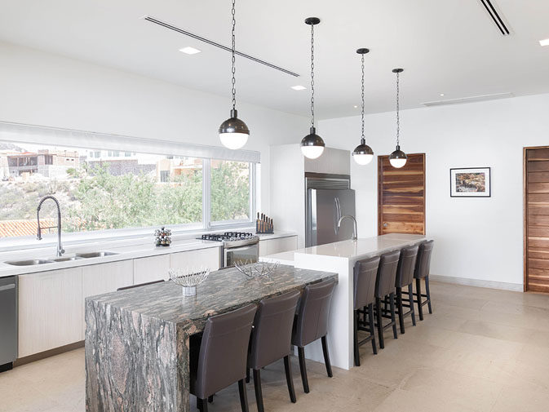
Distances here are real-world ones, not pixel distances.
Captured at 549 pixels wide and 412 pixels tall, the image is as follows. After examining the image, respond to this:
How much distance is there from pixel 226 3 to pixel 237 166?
3.81 meters

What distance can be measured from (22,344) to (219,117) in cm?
384

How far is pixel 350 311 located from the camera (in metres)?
3.63

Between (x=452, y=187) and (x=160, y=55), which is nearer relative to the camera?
(x=160, y=55)

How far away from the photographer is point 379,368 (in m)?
3.65

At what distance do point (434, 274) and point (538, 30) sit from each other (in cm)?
444

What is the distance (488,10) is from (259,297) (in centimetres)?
278

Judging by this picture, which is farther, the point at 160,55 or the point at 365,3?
the point at 160,55

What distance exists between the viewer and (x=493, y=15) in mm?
3312

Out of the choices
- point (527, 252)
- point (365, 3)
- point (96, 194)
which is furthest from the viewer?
point (527, 252)

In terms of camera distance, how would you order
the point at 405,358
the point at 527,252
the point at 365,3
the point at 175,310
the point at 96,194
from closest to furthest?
1. the point at 175,310
2. the point at 365,3
3. the point at 405,358
4. the point at 96,194
5. the point at 527,252

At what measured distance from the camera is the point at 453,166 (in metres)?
6.88

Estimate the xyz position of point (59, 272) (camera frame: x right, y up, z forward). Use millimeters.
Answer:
(-1976, -614, 3940)

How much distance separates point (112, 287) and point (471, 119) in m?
5.79

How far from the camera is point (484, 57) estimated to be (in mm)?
4415

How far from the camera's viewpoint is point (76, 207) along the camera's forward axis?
4867 mm

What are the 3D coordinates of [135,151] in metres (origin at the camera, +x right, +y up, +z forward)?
(-1.70, 0.67, 5.23)

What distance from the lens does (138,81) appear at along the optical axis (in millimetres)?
5213

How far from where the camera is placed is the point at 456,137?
6.83 meters

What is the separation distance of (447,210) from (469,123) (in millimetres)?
1440

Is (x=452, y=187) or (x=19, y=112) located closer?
(x=19, y=112)

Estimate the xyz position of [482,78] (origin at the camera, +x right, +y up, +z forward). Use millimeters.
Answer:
(2625, 1606, 5251)

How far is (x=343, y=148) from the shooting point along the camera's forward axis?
810 centimetres
